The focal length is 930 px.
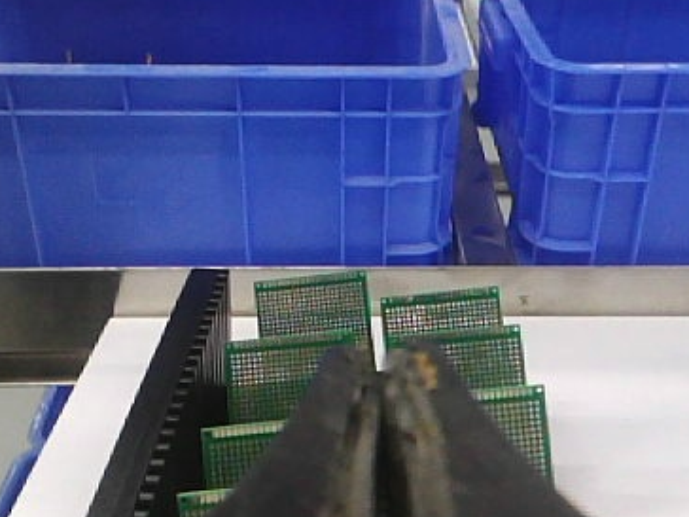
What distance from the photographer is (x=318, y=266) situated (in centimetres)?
62.3

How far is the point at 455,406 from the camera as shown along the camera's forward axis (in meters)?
0.096

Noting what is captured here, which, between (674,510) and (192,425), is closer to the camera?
(192,425)

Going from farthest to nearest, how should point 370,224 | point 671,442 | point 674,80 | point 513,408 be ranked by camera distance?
point 370,224, point 674,80, point 671,442, point 513,408

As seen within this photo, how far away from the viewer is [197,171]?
0.584 m

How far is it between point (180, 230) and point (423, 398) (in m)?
0.524

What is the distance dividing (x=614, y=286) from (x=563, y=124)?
123mm

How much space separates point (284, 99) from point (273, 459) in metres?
0.482

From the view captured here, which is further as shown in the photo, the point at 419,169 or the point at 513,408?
the point at 419,169

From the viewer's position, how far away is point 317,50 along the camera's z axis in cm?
83.1

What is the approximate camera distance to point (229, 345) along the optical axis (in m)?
0.428

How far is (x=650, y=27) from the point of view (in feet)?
2.660

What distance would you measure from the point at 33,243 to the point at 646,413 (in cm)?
39.2

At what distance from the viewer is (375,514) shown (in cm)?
10.1

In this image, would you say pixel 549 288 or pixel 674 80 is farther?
pixel 549 288

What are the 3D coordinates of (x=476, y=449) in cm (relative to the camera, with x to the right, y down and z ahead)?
(1.2, 1.7, 8.6)

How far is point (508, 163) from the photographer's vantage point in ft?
2.324

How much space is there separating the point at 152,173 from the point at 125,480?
0.928ft

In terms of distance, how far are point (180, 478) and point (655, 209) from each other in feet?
1.220

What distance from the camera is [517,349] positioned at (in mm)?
421

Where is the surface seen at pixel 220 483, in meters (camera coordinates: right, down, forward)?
(-0.048, 0.086, 0.370)

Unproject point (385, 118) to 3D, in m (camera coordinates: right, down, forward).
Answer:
(0.025, -0.085, 0.561)

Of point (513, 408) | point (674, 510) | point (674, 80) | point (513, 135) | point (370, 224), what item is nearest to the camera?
point (513, 408)
